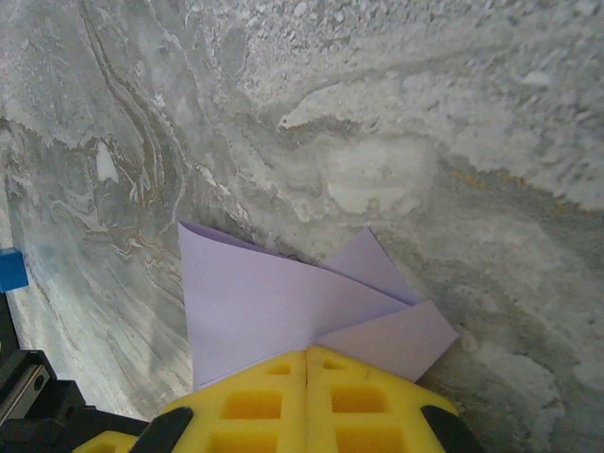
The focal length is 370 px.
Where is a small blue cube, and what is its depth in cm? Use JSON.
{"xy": [13, 276], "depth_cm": 31.5}
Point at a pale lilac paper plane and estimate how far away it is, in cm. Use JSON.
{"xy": [259, 304], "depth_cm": 10.3}
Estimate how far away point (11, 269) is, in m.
0.314
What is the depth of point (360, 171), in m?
0.075
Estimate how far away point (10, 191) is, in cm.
29.8
